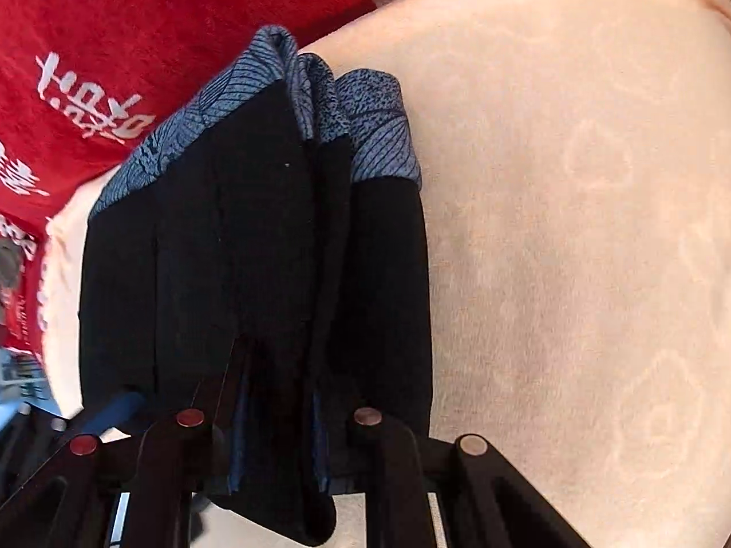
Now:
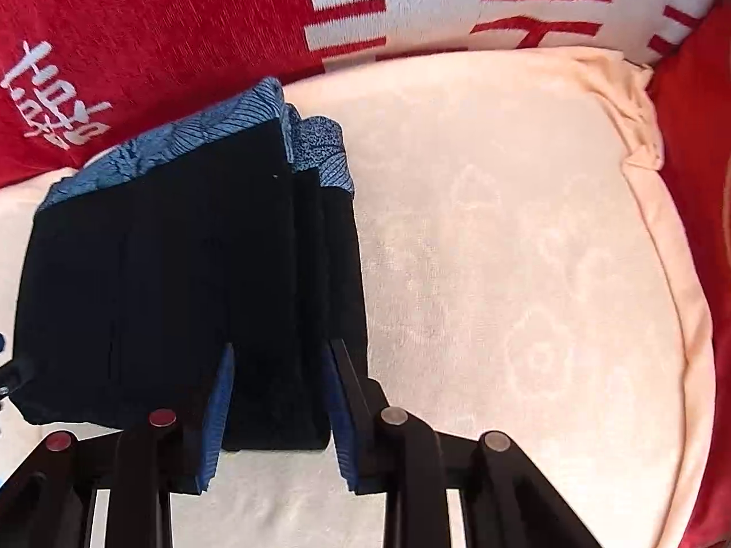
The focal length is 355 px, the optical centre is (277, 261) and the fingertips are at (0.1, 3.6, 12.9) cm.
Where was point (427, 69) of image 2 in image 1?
out of view
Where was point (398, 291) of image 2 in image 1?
[487, 318]
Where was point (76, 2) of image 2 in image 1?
[59, 8]
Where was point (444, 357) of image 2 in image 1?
[537, 416]
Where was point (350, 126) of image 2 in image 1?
[413, 78]
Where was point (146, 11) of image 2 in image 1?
out of view
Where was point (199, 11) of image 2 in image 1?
out of view
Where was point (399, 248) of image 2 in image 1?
[490, 253]
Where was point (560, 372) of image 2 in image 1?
[679, 446]
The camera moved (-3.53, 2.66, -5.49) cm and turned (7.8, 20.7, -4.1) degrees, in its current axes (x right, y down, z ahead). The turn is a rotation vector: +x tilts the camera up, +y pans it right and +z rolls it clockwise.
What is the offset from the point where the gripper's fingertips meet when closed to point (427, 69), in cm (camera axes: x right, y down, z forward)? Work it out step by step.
Same point in image 1: out of view, so can't triangulate
Depth: about 20.4 cm
Right of the camera: about 10.5 cm
Down from the camera: about -13.3 cm
Offset = (right, down, depth) - fingertips = (10.5, -13.3, 20.4) - (0.1, 3.6, 12.9) = (10.4, -16.9, 7.5) cm
Is that point where the fingertips would close? no
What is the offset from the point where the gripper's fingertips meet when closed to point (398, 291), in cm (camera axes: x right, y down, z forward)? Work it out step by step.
Same point in image 1: (487, 318)
Lens distortion: noticeable, but triangulation still works here
Without the rotation = (487, 318) rotated by (-7.8, -20.7, 4.1) degrees = (337, 368)
Disparity in y = 368 - 291 = 77 px
Pixels from centre = 368 - 261 = 107 px
Depth = (focal length * move down - pixels from centre * move ahead) / disparity = (355 * 2.66 - 107 * (-5.49)) / 77 = (944.3 - (-587.43)) / 77 = 1531.73 / 77 = 19.9 cm
Right of the camera: about 7.1 cm
Down from the camera: about 1.8 cm
Offset = (right, down, depth) - fingertips = (7.1, 1.8, 19.9) - (0.1, 3.6, 12.9) = (7.0, -1.8, 7.0) cm
Is that point where the fingertips would close? no
